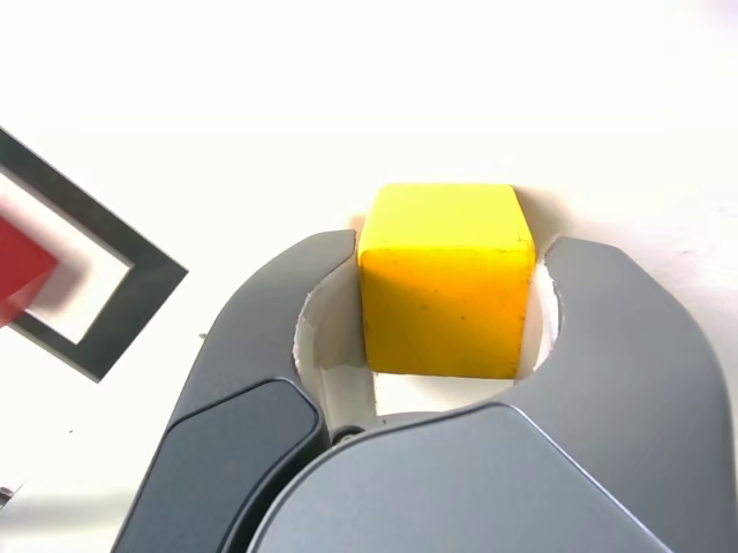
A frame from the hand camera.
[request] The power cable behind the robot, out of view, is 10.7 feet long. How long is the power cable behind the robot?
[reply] 10.7 feet
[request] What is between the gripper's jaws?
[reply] A yellow cube
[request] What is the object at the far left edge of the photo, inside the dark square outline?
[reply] A red block
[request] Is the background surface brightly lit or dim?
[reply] Brightly lit, nearly washed out
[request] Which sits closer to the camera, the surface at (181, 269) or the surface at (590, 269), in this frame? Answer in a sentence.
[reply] Of the surface at (181, 269) and the surface at (590, 269), the camera is closer to the surface at (590, 269).
